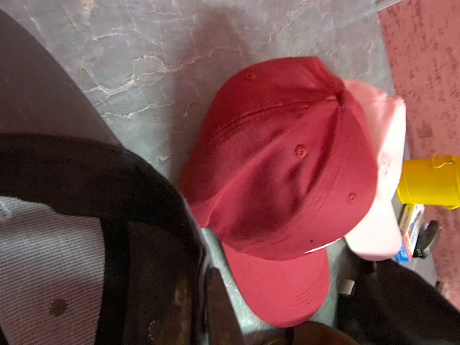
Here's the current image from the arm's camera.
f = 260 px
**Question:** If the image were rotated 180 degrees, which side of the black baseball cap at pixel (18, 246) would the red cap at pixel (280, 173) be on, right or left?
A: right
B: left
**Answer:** B

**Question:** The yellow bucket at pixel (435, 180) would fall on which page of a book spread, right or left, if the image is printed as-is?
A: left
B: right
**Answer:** B

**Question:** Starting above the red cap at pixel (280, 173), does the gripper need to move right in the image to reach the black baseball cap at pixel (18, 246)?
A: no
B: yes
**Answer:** A

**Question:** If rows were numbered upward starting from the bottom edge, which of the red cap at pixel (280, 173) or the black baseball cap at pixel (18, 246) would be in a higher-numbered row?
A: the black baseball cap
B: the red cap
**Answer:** B

